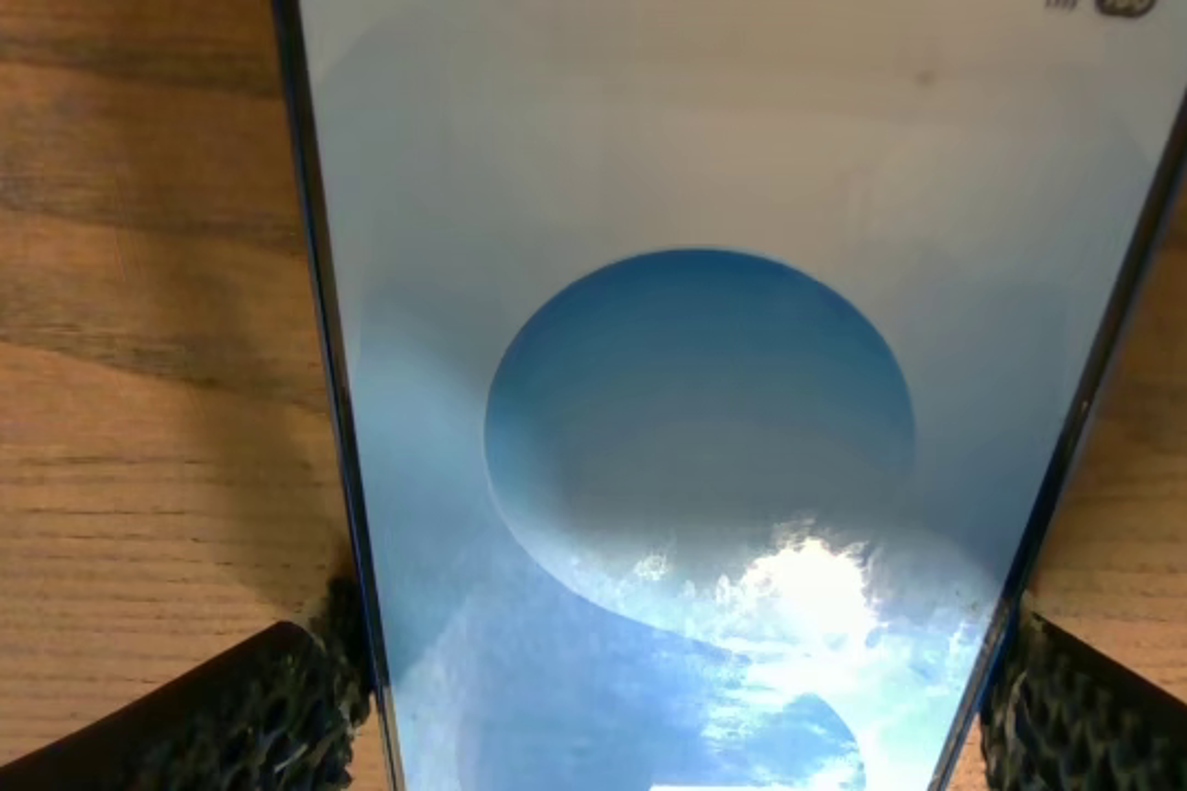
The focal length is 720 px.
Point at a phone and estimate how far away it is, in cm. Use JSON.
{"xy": [733, 238], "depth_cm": 6.4}
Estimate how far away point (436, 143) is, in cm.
6.1
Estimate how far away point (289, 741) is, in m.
0.081
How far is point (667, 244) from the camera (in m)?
0.064
